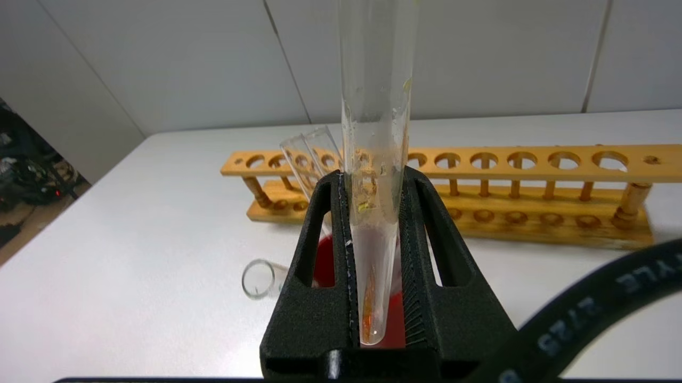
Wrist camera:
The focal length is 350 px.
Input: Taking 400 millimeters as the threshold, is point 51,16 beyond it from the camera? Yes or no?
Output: Yes
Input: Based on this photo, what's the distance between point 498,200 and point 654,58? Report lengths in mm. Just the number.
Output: 242
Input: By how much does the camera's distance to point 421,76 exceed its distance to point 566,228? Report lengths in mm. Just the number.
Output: 170
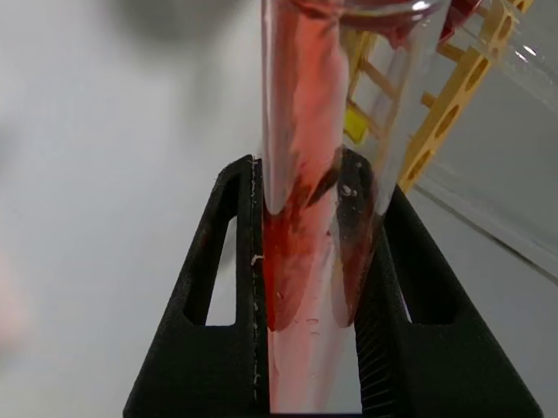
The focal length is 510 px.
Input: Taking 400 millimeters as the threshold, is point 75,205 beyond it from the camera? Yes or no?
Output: No
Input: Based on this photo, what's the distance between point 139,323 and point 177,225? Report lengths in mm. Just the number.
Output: 88
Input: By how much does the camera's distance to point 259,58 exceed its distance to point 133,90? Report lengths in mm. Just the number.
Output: 62
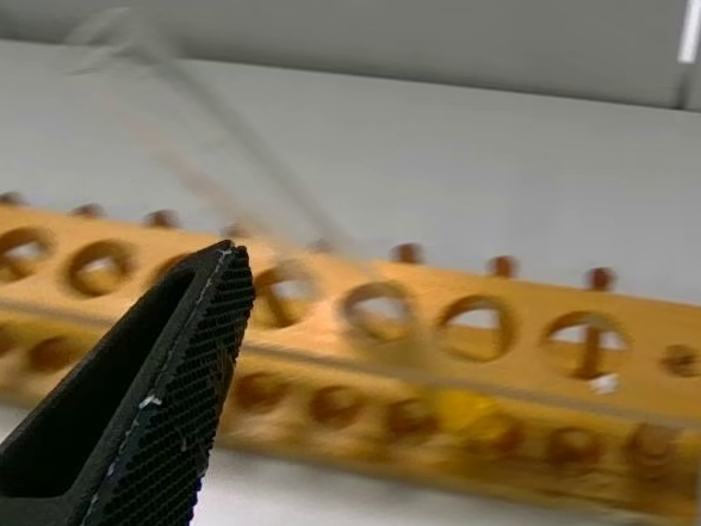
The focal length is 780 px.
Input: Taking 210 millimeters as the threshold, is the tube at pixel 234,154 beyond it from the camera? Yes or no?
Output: Yes
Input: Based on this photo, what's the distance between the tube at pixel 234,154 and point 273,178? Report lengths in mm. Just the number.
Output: 30
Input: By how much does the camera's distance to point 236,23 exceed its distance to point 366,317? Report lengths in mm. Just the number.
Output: 218
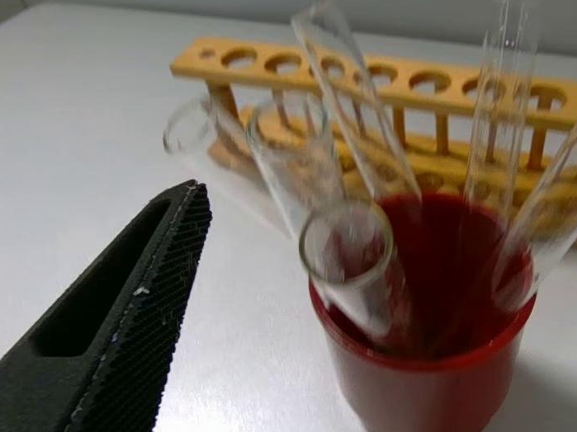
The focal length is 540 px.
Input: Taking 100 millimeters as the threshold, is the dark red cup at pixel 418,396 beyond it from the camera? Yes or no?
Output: Yes
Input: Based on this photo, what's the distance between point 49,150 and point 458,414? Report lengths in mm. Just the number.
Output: 389
